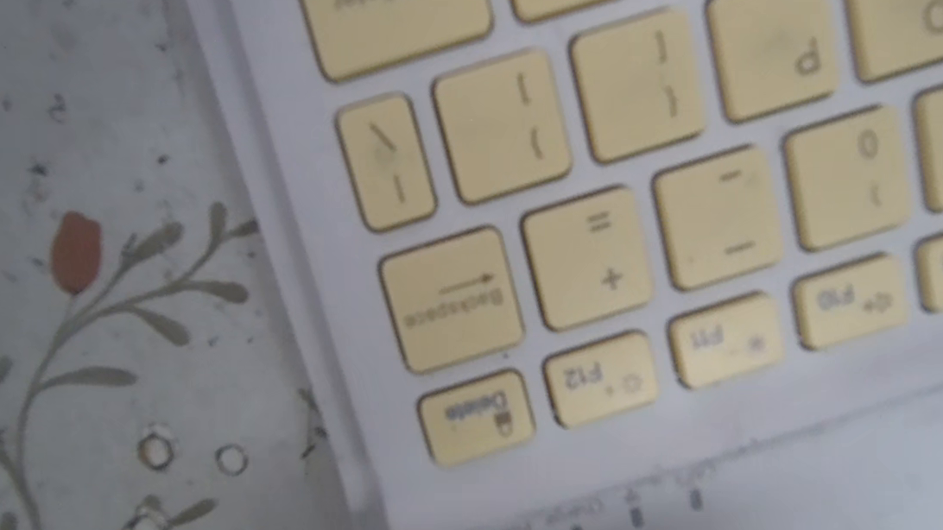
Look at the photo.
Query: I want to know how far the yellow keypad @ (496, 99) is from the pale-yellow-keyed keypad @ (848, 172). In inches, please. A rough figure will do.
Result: 2 inches
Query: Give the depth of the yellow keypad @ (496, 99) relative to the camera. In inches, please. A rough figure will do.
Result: 3 inches
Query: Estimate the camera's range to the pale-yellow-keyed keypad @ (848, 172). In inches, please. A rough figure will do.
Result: 3 inches
